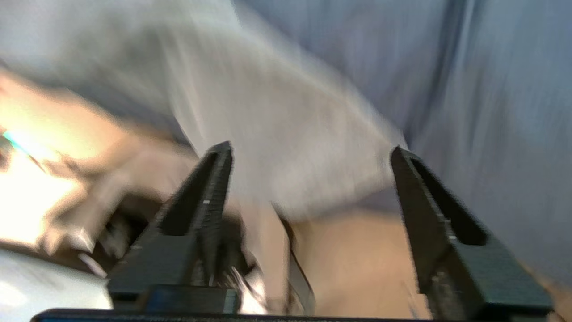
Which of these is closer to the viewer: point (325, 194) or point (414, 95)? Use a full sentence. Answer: For point (325, 194) versus point (414, 95), closer to the camera is point (414, 95).
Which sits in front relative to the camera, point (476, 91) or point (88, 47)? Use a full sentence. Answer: Point (476, 91) and point (88, 47) differ in depth, and the closer of them is point (476, 91).
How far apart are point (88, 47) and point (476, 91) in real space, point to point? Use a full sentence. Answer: The Euclidean distance from point (88, 47) to point (476, 91) measures 36.8 centimeters.
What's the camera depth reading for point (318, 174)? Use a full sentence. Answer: The picture puts point (318, 174) at a depth of 30.0 centimeters.
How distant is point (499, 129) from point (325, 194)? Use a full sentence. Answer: The distance from point (325, 194) to point (499, 129) is 16.7 centimeters.
